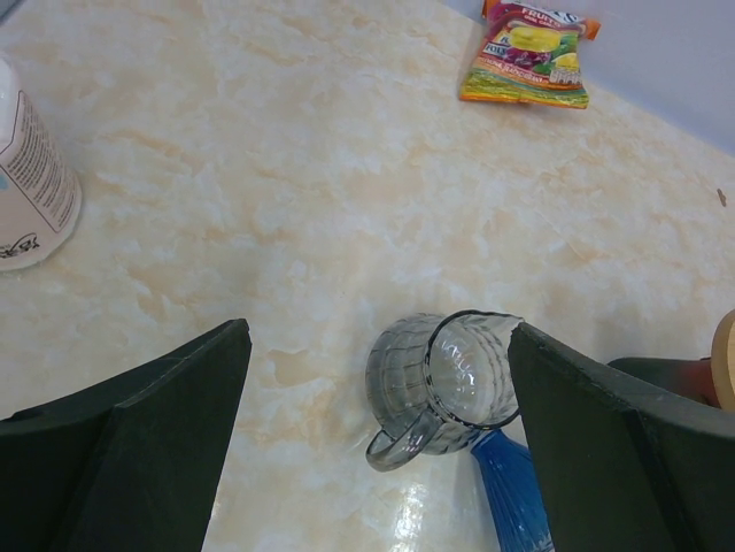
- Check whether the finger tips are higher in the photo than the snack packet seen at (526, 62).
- No
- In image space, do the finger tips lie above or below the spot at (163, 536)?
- Above
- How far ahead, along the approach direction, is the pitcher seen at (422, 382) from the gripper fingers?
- About 50 mm
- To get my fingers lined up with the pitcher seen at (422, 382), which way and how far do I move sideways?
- Right: 29 mm
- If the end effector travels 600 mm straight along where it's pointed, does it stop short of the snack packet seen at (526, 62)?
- No
